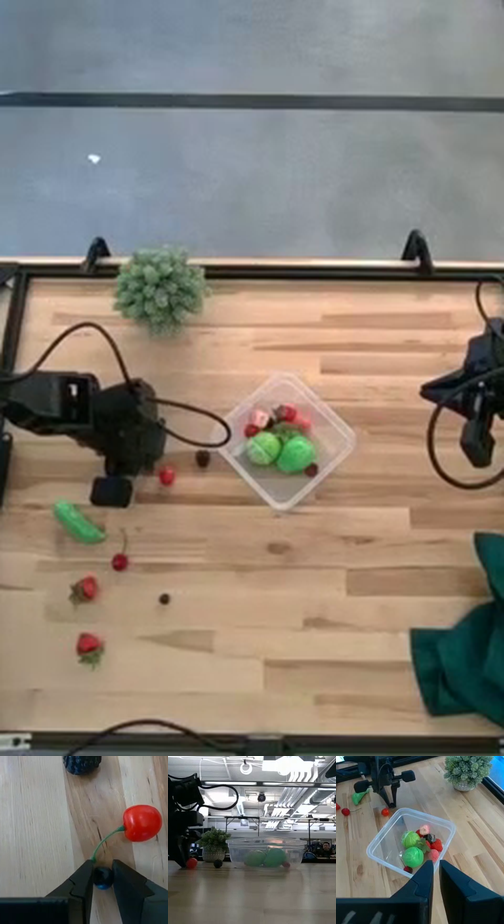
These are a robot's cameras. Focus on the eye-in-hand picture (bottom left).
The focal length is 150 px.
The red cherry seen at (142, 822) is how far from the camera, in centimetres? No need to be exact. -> Estimated at 10 cm.
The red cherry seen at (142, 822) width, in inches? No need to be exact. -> Around 1 in across.
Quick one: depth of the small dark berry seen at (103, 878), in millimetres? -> 101 mm.
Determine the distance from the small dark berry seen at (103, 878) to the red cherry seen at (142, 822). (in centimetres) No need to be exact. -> Close to 4 cm.
